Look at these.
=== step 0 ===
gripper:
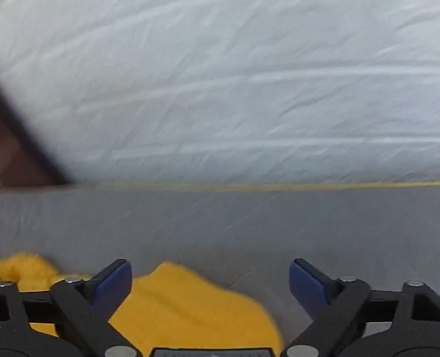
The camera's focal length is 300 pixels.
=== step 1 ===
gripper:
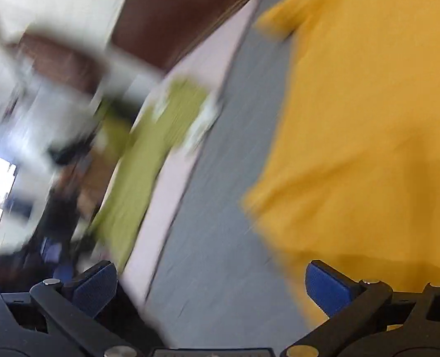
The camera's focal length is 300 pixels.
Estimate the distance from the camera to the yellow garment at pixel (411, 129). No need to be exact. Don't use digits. Six inches
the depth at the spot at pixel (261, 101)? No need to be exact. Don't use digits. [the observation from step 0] Ten inches
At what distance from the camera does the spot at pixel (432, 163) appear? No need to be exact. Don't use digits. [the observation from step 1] Six inches
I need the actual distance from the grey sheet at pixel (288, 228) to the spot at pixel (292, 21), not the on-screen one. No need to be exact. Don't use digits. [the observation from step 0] Six inches
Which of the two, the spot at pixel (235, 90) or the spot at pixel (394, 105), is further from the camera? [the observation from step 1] The spot at pixel (235, 90)
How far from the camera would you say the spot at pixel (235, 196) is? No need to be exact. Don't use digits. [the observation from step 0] Eleven inches
